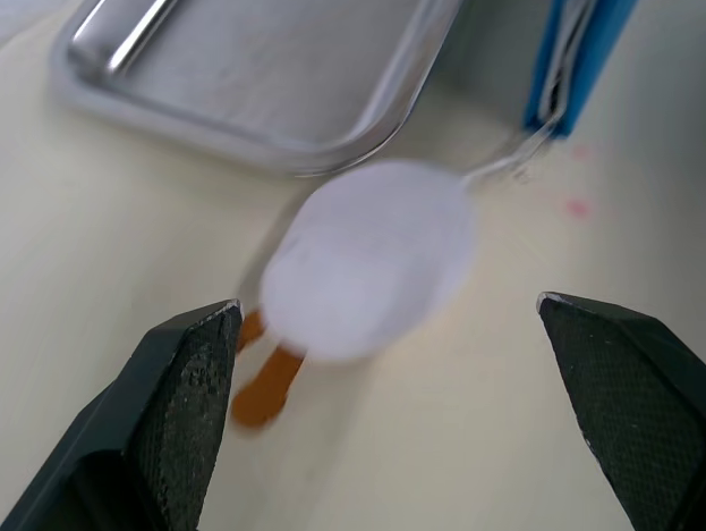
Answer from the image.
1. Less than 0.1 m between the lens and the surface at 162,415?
Yes
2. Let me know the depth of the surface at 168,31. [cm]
About 29 cm
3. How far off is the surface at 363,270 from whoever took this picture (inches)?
About 8 in
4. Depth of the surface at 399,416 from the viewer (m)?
About 0.18 m
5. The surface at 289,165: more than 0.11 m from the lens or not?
Yes
